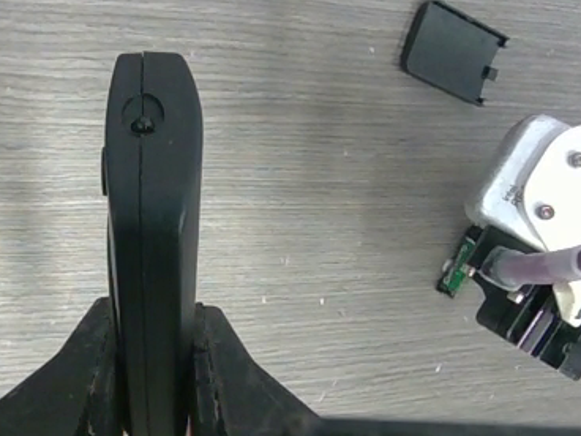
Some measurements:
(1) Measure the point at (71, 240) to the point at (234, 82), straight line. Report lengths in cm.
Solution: Approximately 10.6 centimetres.
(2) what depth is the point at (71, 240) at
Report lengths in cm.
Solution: The camera is 29.9 centimetres from the point at (71, 240).
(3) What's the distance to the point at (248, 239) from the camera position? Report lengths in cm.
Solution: 34.3 centimetres, roughly.
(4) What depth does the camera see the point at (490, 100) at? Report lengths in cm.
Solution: Around 40.0 centimetres.
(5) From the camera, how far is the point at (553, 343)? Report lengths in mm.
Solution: Depth: 293 millimetres.
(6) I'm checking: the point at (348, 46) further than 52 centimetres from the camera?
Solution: No
